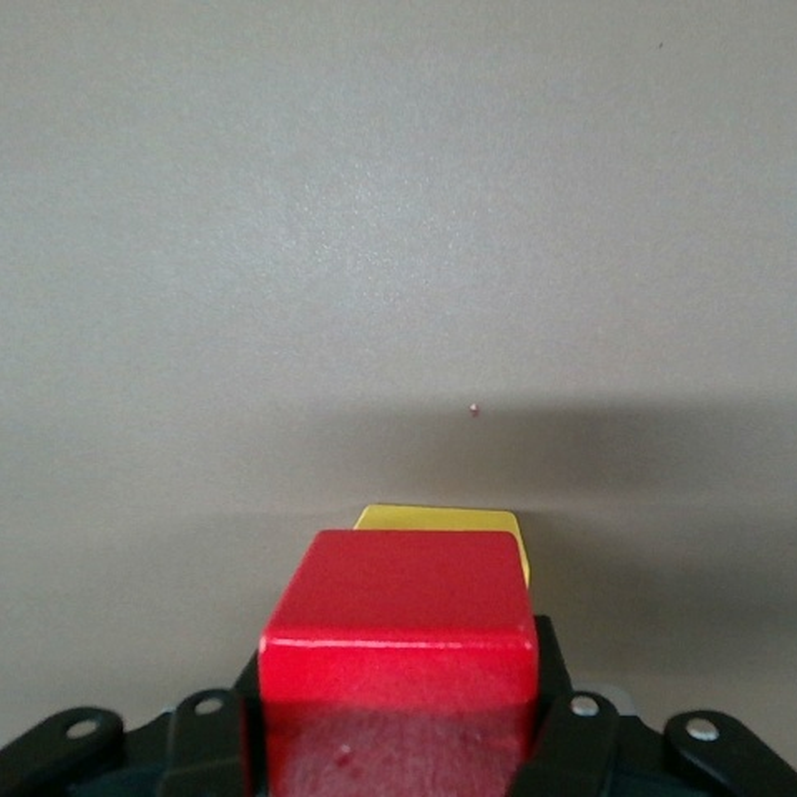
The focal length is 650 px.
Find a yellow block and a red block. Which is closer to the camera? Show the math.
Yellow block: at (379, 515), depth ≈ 20.4 cm
Red block: at (399, 643), depth ≈ 11.2 cm
Comparison: 11.2 < 20.4
Closer: red block
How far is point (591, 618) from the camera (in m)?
0.22
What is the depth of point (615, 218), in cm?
19.7
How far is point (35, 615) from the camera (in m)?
0.22
